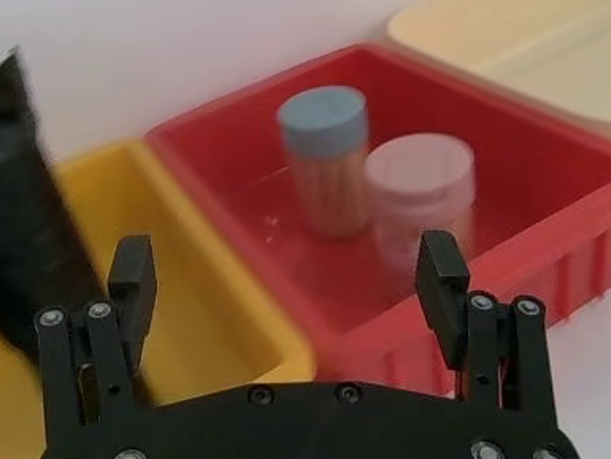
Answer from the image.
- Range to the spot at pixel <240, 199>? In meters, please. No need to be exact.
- 0.40 m.
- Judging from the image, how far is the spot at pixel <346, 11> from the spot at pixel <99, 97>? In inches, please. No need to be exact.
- 7 in.
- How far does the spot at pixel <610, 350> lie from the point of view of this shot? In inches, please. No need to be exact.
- 12 in.
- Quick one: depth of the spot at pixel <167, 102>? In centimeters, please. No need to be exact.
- 39 cm.
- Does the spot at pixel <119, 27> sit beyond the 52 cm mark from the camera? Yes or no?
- No.
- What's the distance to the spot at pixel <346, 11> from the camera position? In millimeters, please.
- 424 mm.
